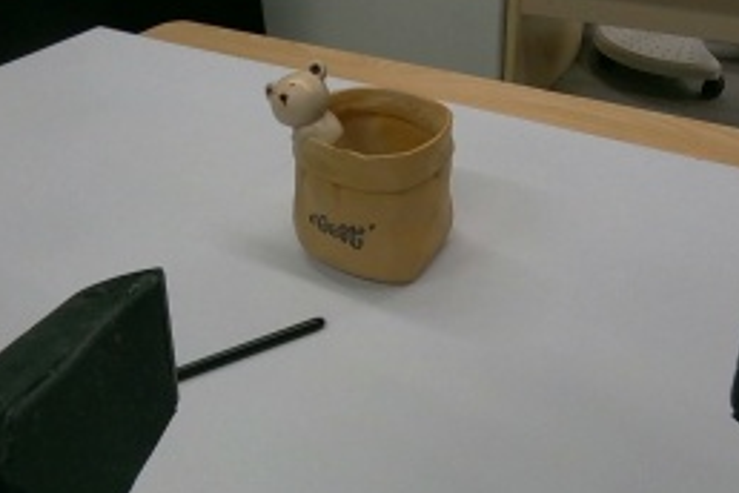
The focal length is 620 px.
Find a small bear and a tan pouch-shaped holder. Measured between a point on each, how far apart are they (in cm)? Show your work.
Small bear: pixel (299, 96), depth ≈ 27.7 cm
Tan pouch-shaped holder: pixel (370, 204), depth ≈ 28.9 cm
Difference across the image ≈ 5.7 cm
Depth difference = 28.9 - 27.7 = 1.2 cm
Straight-line distance = sqrt(difference across the image^2 + depth difference^2) = sqrt(5.7^2 + 1.2^2) = 5.8 cm
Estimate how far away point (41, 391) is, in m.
0.061
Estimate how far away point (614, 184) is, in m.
0.384
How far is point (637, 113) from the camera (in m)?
0.496
